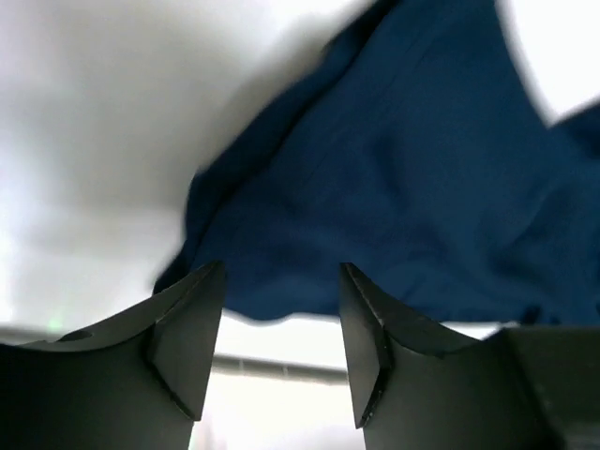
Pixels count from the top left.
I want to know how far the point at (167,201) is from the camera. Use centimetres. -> 16.4 cm
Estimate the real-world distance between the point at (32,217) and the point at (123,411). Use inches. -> 5.1 in
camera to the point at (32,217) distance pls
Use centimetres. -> 15.9 cm
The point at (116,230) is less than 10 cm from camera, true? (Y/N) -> N
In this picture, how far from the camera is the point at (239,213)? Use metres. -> 0.175 m
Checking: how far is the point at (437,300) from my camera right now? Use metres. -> 0.276 m
